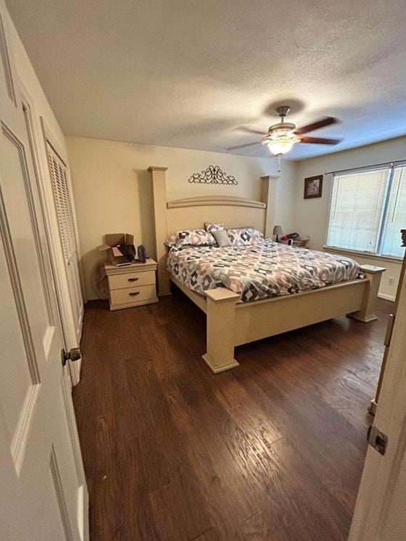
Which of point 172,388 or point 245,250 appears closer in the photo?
point 172,388

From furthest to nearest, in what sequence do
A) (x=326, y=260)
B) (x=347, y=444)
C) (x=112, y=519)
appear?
1. (x=326, y=260)
2. (x=347, y=444)
3. (x=112, y=519)

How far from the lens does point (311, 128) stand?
2269 mm

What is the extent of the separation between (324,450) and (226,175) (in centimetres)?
387

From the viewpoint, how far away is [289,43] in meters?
1.41

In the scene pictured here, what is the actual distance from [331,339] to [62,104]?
3483 mm

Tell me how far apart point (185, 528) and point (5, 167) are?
1475 millimetres

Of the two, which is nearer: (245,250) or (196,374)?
(196,374)

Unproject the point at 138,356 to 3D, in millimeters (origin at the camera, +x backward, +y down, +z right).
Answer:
(-2193, 798, -600)

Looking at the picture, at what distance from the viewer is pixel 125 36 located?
1350 millimetres

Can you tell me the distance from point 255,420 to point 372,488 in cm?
104

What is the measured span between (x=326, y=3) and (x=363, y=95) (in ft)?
4.04

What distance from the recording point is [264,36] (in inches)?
53.5

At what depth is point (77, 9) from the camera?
117 centimetres

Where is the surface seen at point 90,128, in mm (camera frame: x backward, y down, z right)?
(-2787, -1695, -1347)

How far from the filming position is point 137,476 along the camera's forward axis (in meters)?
1.22

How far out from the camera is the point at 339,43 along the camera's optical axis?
141 centimetres

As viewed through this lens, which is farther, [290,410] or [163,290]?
[163,290]

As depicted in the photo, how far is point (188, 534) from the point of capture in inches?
39.7

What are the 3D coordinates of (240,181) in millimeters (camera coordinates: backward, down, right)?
(-4262, -1628, 685)

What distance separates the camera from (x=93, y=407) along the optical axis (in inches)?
64.5

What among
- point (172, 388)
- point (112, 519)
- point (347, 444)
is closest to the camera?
point (112, 519)

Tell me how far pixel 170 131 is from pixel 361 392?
325 cm
